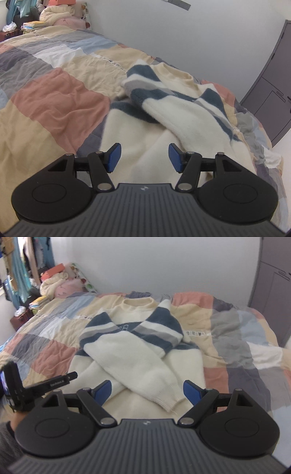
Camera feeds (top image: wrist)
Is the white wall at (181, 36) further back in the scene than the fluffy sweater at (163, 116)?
Yes
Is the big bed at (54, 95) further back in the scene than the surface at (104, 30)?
No
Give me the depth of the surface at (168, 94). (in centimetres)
Approximately 33.5 cm
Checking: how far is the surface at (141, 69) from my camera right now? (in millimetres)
Approximately 396 mm
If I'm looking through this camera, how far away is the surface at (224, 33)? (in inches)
Approximately 48.4 in
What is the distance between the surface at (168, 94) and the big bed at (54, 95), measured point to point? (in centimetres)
Approximately 27.5 cm
